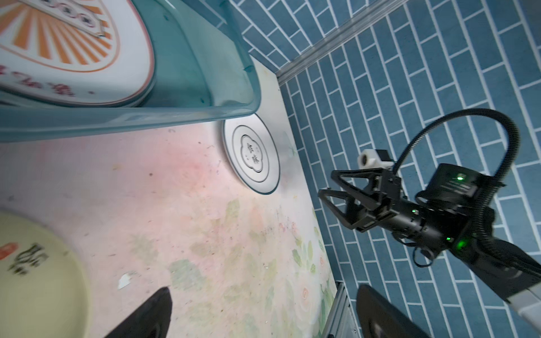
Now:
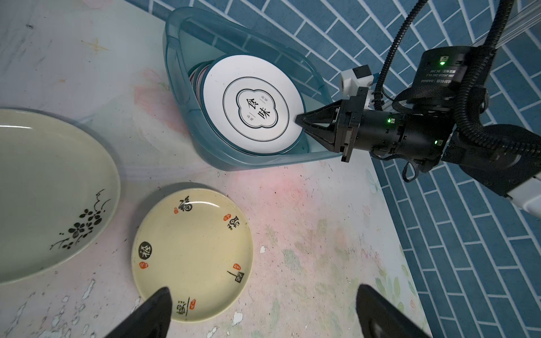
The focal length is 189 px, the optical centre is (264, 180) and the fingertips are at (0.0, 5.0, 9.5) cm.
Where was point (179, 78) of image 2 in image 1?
out of view
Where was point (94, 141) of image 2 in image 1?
out of view
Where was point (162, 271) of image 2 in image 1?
out of view
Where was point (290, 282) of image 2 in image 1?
[185, 308]
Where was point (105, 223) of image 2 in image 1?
out of view
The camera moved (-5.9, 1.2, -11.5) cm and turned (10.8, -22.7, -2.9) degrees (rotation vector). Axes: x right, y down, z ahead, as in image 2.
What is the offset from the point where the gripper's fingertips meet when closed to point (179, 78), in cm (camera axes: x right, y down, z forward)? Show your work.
In image 1: out of view, so can't triangulate
Depth ≈ 23.5 cm
Right of the camera ≈ -10.6 cm
Down from the camera ≈ -12.0 cm
From the fingertips = (right, down, depth) - fingertips = (-10.6, -12.0, 23.5) - (0.0, 5.0, 9.5) = (-10.6, -17.0, 14.0) cm
Is that point where the fingertips would close? no
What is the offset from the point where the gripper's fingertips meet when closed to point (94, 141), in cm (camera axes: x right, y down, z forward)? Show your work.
In image 1: out of view, so can't triangulate
Depth ≈ 21.4 cm
Right of the camera = (x - centre x) · depth / focal length = (94 - 264) · 21.4 / 189 = -19.2 cm
Down from the camera = (y - centre y) · depth / focal length = (141 - 180) · 21.4 / 189 = -4.4 cm
From the fingertips = (right, down, depth) - fingertips = (-19.2, -4.4, 21.4) - (0.0, 5.0, 9.5) = (-19.2, -9.4, 11.9) cm
Is that point where the fingertips would close? no
